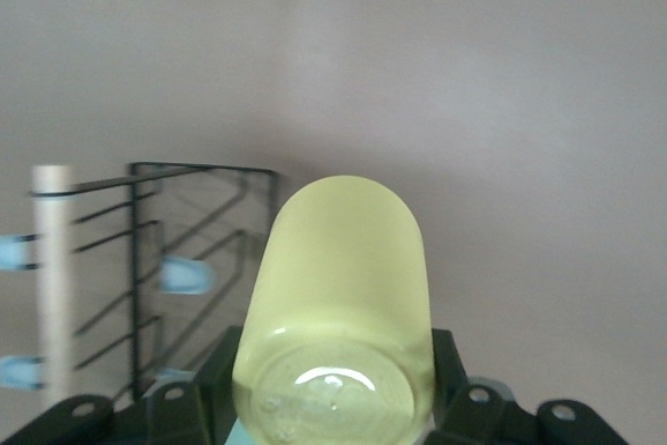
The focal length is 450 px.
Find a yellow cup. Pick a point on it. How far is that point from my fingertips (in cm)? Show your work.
Where the fingertips would meet: pixel (342, 350), depth ≈ 16.4 cm
Yellow cup: pixel (335, 365), depth ≈ 12.5 cm
Ahead = object depth - fingertip depth = 12.5 - 16.4 = -3.9 cm
Right of the fingertips ≈ 0.0 cm
Down from the fingertips ≈ -1.0 cm
Straight-line distance = √(ahead² + right² + down²) = √((-3.9)² + 0.0² + (-1.0)²) = 4.0 cm
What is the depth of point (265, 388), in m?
0.127
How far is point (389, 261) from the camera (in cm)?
15.3
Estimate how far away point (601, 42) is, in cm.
35.3
